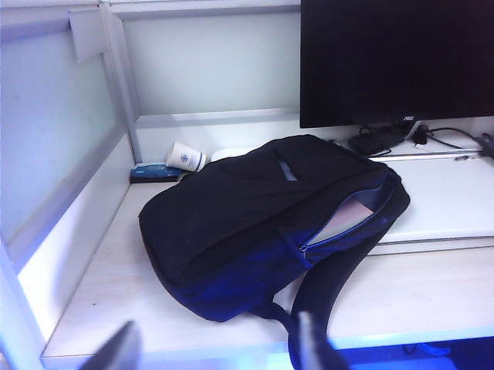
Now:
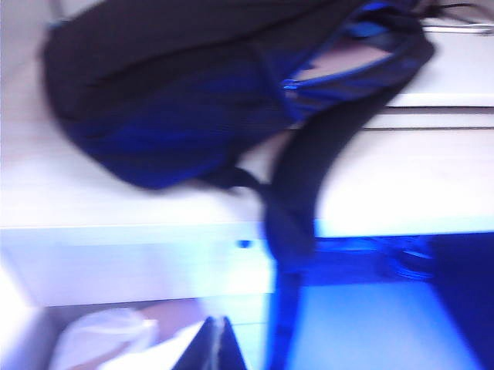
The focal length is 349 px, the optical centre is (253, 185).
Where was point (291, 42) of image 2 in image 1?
[301, 223]
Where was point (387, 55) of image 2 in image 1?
[369, 214]
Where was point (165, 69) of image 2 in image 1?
[226, 248]
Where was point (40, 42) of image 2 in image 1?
[125, 186]
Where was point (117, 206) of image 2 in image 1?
[197, 333]
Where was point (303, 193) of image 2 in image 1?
[316, 321]
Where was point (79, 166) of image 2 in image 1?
[169, 301]
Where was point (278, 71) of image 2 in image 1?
[294, 242]
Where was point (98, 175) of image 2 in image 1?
[182, 308]
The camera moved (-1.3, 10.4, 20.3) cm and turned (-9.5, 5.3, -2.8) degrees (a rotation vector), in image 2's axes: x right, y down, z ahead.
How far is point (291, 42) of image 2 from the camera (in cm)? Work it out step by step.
In image 1: (301, 223)
Lens distortion: small
Without the rotation = (301, 223) rotated by (9.5, -5.3, 2.8) degrees = (268, 166)
Parallax in y = 166 - 42 = 124 px
Pixels from centre = 166 - 185 = -19 px
Depth = (focal length * move down - pixels from centre * move ahead) / parallax = (349 * 10.4 - (-19) * 20.3) / 124 = (3629.6 - (-385.7)) / 124 = 4015.3 / 124 = 32.4 cm
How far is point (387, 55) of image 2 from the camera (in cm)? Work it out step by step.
In image 1: (369, 214)
Lens distortion: small
Without the rotation = (369, 214) rotated by (9.5, -5.3, 2.8) degrees = (334, 161)
Parallax in y = 161 - 55 = 106 px
Pixels from centre = 161 - 185 = -24 px
Depth = (focal length * move down - pixels from centre * move ahead) / parallax = (349 * 10.4 - (-24) * 20.3) / 106 = (3629.6 - (-487.2)) / 106 = 4116.8 / 106 = 38.8 cm
